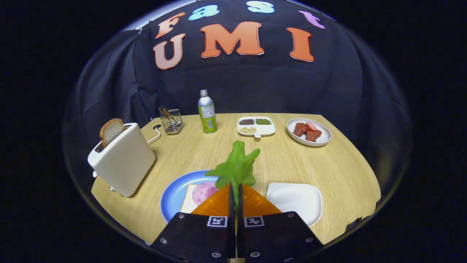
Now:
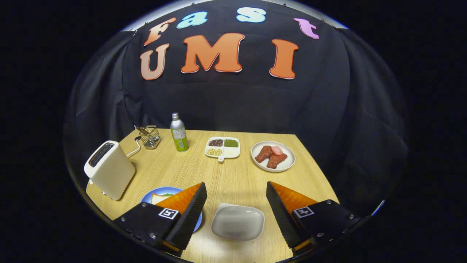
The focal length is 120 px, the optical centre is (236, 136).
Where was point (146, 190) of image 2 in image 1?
[170, 179]
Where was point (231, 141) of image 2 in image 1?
[262, 119]
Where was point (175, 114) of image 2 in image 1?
[203, 90]
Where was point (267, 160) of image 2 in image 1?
[304, 135]
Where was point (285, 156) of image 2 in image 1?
[320, 132]
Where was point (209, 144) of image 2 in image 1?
[240, 123]
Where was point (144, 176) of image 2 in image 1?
[166, 163]
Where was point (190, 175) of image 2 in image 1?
[225, 155]
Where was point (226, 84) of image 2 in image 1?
[250, 66]
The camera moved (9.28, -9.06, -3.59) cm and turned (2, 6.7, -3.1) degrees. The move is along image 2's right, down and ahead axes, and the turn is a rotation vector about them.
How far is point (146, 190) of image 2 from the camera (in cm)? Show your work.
Same point in image 1: (170, 179)
Lens distortion: too large to triangulate
Depth by eye ≈ 30.3 cm
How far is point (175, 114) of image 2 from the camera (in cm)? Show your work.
Same point in image 1: (203, 90)
Lens distortion: too large to triangulate
Depth by eye ≈ 45.3 cm
